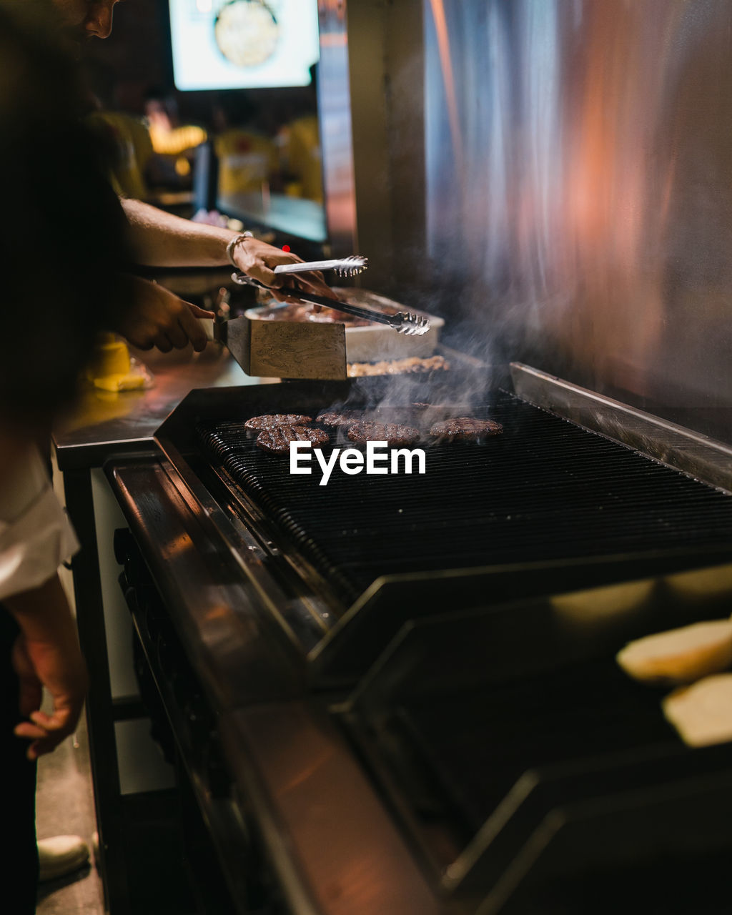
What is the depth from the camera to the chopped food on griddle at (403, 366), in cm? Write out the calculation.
Edge pixels: (347, 371), (448, 362)
True size across the line of sight: about 27.8 cm
Size in pixels = sqrt((448 - 347)^2 + (371 - 362)^2) = 101 px
Focal length: about 890 px
Depth = focal length * true size / size in pixels = 890 * 27.8 / 101 = 245.0 cm
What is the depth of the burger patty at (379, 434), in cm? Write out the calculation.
Edge pixels: (347, 430), (419, 437)
True size across the line of sight: about 14.8 cm
Size in pixels = sqrt((419 - 347)^2 + (437 - 430)^2) = 72 px
Depth = focal length * true size / size in pixels = 890 * 14.8 / 72 = 182.9 cm
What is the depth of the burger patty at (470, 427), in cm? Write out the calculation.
Edge pixels: (429, 431), (502, 427)
True size across the line of sight: about 15.0 cm
Size in pixels = sqrt((502 - 429)^2 + (431 - 427)^2) = 73 px
Depth = focal length * true size / size in pixels = 890 * 15.0 / 73 = 182.9 cm
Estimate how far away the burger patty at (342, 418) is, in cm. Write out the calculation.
Edge pixels: (315, 419), (363, 419)
True size across the line of sight: about 10.6 cm
Size in pixels = 363 - 315 = 48 px
Depth = focal length * true size / size in pixels = 890 * 10.6 / 48 = 196.5 cm
